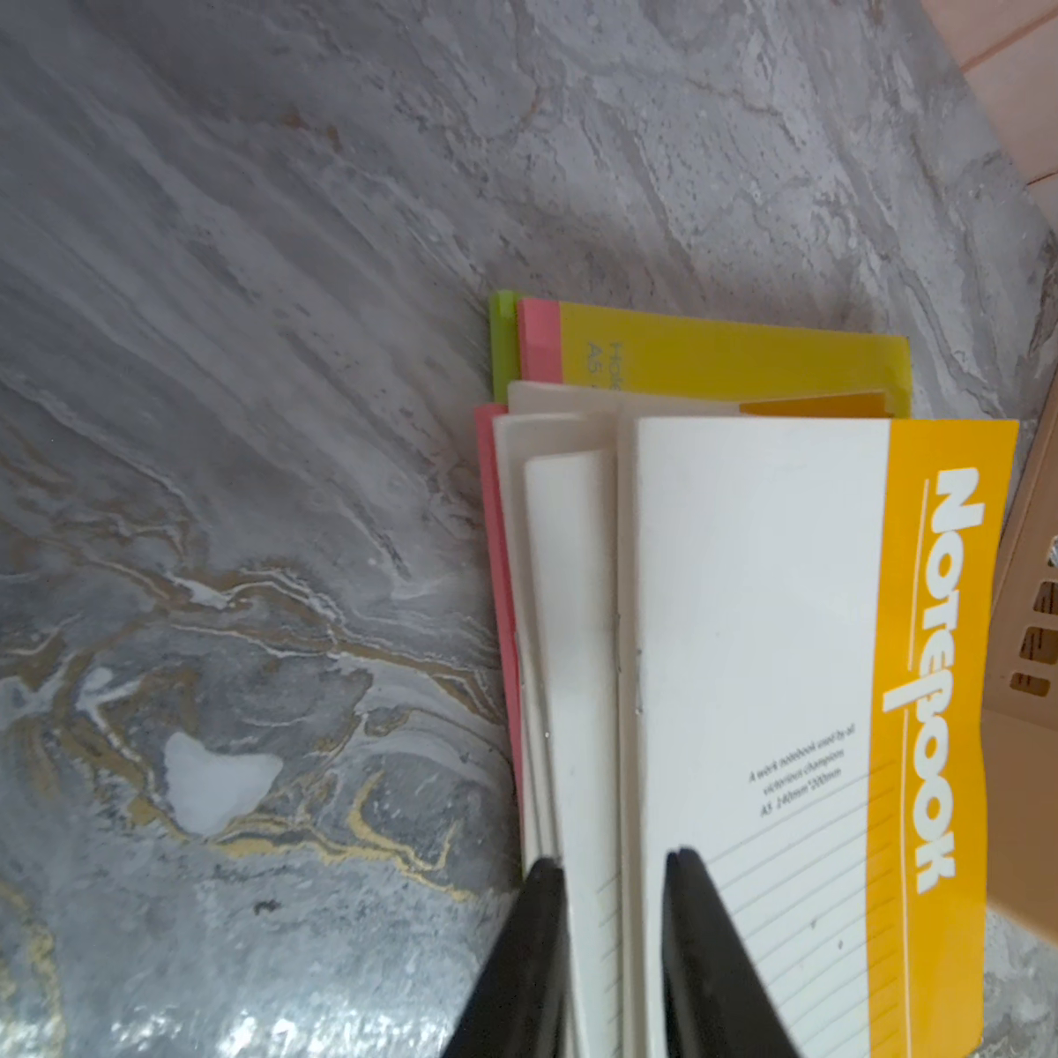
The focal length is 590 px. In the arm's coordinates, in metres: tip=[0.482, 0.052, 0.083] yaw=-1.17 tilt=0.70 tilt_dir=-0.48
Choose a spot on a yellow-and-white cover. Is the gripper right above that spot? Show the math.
Yellow-and-white cover: at (810, 534)
Where the gripper would land: (519, 784)
Gap right in the image ≈ 0.065 m
Gap up in the image ≈ 0.049 m
Image right, in the arm's axes = (cos(yaw), sin(yaw)) = (cos(-1.17), sin(-1.17)) = (0.390, -0.921)
Image up, in the arm's axes = (-sin(yaw), cos(yaw)) = (0.921, 0.390)
Move = gap right × image right + gap up × image up = 0.065 × (0.390, -0.921) + 0.049 × (0.921, 0.390) = (0.070, -0.041) m
Goal = tip + move = (0.482, 0.052) + (0.070, -0.041) = (0.552, 0.011) m
Distance to move = √(0.070² + (-0.041)²) = 0.081 m
Lined up (within 0.02 m)? 0.081 ≥ 0.02, so no
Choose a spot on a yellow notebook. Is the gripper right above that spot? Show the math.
Yellow notebook: at (581, 343)
Where the gripper would land: (519, 784)
Gap right in the image ≈ 0.022 m
Gap up in the image ≈ 0.094 m
Image right, in the arm's axes = (cos(yaw), sin(yaw)) = (cos(-1.17), sin(-1.17)) = (0.390, -0.921)
Image up, in the arm's axes = (-sin(yaw), cos(yaw)) = (0.921, 0.390)
Move = gap right × image right + gap up × image up = 0.022 × (0.390, -0.921) + 0.094 × (0.921, 0.390) = (0.095, 0.016) m
Goal = tip + move = (0.482, 0.052) + (0.095, 0.016) = (0.577, 0.068) m
Distance to move = √(0.095² + 0.016²) = 0.096 m
Lined up (within 0.02 m)? 0.096 ≥ 0.02, so no
